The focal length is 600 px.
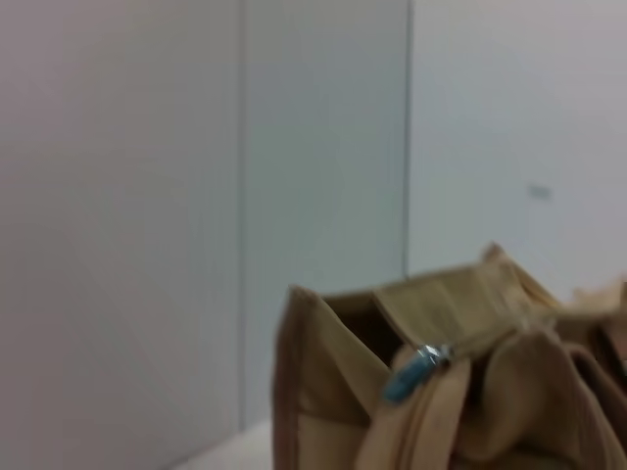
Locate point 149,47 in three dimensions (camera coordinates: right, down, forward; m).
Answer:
(-0.130, -0.158, 0.498)

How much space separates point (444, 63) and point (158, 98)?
535 mm

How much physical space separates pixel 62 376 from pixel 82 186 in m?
0.139

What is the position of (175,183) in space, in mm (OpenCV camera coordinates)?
(-115, -47, 524)

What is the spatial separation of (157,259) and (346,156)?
13.40 inches

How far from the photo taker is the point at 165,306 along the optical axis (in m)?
0.515

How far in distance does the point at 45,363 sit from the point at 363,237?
18.95 inches

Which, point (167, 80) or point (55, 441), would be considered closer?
point (55, 441)

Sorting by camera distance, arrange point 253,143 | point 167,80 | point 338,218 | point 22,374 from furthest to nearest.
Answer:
point 338,218, point 253,143, point 167,80, point 22,374

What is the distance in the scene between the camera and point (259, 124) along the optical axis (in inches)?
24.38

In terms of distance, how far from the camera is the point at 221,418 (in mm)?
584

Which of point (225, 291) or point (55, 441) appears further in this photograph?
point (225, 291)

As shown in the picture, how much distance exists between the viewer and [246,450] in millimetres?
573

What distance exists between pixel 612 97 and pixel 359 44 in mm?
345

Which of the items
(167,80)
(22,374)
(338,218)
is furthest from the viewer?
(338,218)

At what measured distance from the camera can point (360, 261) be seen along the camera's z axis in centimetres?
81.1

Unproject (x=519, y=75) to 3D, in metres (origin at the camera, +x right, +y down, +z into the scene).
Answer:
(0.302, -0.230, 0.855)

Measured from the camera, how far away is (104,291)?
463mm

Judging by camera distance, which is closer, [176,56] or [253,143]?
[176,56]

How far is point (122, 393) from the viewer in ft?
1.579

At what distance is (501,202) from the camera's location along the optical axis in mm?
878

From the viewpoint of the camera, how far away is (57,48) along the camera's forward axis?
429mm

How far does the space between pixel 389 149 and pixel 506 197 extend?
0.183m
